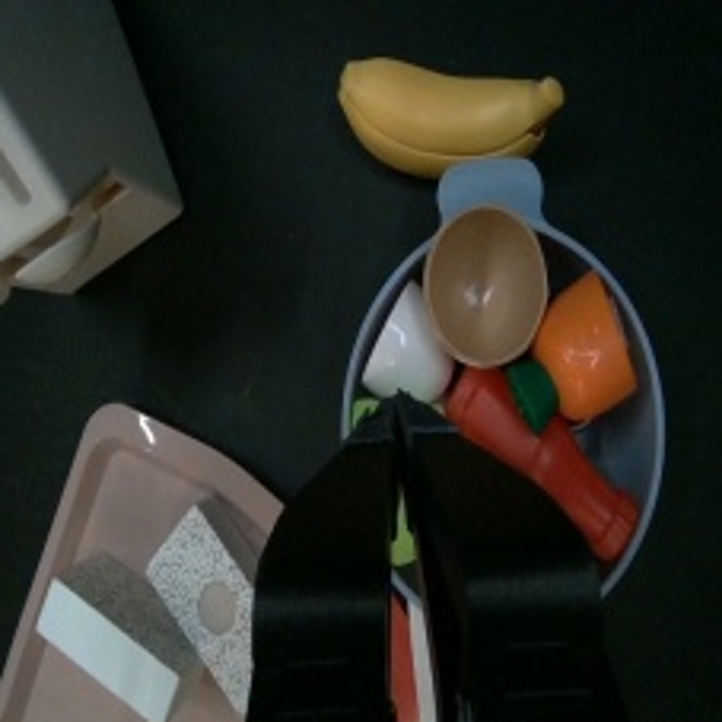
Relative to the camera, the spot at (7, 186) sits at a depth of 159 mm.
Relative to the camera, the spot at (326, 488) sits at a depth of 93 mm.
Relative to the camera, the spot at (131, 577) sits at a depth of 250 mm.
Relative to the camera, the spot at (189, 462) sits at a depth of 246 mm.
Relative to the camera, the spot at (624, 590) sits at a depth of 218 mm.
